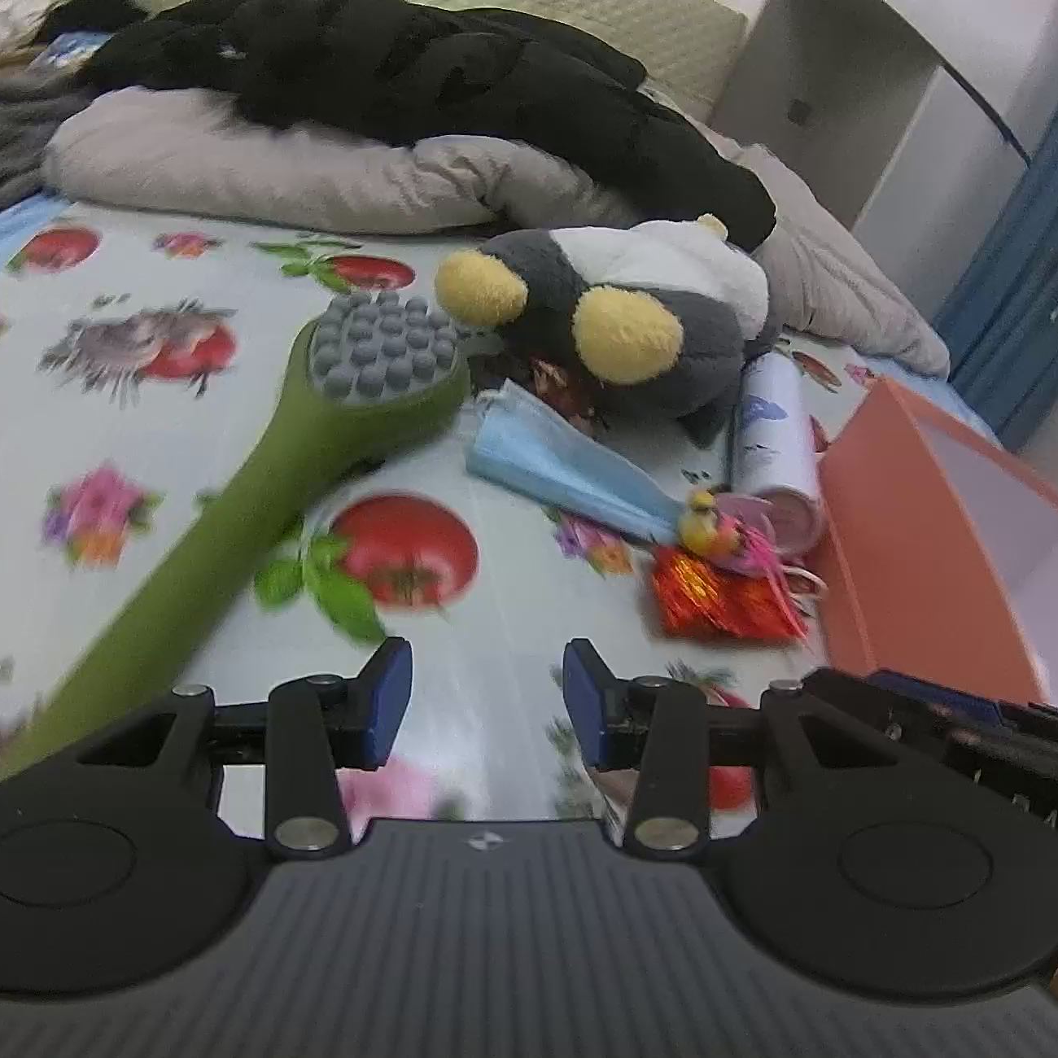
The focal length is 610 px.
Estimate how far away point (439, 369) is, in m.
0.319
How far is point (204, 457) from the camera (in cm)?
28.0
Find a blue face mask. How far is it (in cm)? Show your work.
Location: (528, 449)
Edge pixels: (482, 423), (680, 510)
Apparent span = sqrt((680 - 482)^2 + (510 - 423)^2) = 216 px
Actual span: about 11.7 cm
Distance from the camera = focal length * actual span / apparent span = 610 * 11.7 / 216 = 33.0 cm
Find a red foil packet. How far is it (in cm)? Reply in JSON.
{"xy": [704, 601], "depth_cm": 29.4}
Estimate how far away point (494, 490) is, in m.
0.325
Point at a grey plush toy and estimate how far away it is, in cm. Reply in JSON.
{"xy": [654, 310], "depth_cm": 29.1}
